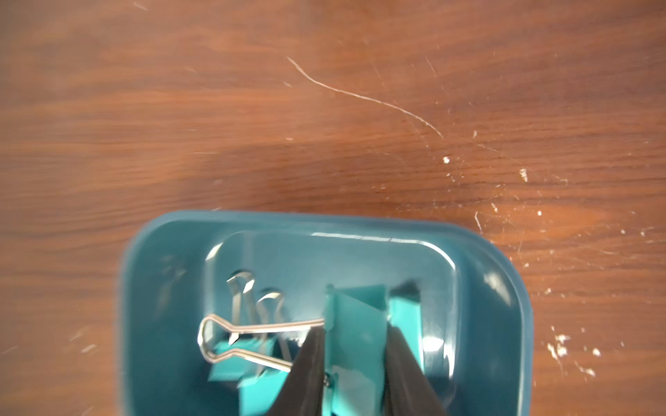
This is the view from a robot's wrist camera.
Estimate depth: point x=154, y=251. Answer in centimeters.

16.0

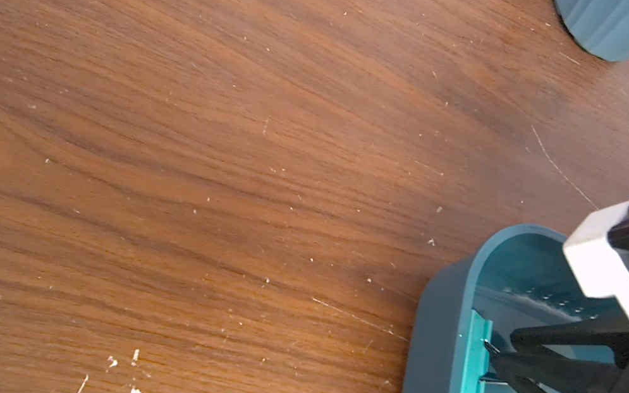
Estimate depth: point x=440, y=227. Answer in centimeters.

29.3

